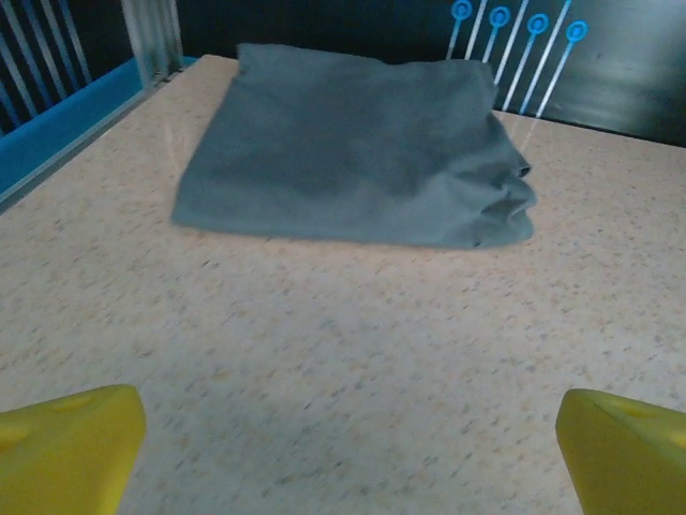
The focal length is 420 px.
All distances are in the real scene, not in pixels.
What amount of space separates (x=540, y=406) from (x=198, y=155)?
0.260 metres

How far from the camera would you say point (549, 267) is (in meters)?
0.279

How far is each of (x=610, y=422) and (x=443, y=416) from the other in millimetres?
130

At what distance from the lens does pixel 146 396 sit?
0.188 metres

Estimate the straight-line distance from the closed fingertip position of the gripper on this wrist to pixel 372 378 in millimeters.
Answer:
118

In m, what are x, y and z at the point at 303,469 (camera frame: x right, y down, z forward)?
(-0.016, 0.089, 0.173)

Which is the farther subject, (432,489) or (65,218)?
(65,218)

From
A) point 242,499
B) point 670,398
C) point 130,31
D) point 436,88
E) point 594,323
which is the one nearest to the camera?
point 242,499

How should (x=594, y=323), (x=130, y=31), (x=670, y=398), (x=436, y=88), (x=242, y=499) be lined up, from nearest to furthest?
(x=242, y=499) < (x=670, y=398) < (x=594, y=323) < (x=436, y=88) < (x=130, y=31)

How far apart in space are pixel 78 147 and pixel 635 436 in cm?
37.2

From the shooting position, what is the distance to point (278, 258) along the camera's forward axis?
258 millimetres

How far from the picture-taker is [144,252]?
0.249 meters

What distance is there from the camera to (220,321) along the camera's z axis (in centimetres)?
22.0

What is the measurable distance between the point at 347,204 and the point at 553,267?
145 millimetres

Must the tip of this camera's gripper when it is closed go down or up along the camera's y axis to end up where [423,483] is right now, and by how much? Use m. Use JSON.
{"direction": "down", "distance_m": 0.061}

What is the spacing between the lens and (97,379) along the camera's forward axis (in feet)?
0.626

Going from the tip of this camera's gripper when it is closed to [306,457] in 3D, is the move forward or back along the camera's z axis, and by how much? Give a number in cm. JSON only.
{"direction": "forward", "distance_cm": 8.4}

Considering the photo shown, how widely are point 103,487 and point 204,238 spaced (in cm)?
19.5

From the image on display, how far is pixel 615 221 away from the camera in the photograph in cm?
32.6

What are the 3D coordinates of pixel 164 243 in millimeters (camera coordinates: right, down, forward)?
(-110, -9, 257)

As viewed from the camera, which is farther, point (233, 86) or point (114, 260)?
point (233, 86)

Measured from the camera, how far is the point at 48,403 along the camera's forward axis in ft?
0.264

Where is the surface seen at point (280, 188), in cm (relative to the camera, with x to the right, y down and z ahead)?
(-4.1, -4.5, 27.6)

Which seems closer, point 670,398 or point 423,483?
point 423,483

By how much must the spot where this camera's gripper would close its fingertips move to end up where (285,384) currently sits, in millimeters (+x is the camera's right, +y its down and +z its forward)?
(-29, 27, 106)

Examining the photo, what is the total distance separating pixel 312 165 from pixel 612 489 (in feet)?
0.825

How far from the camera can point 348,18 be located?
1.391ft
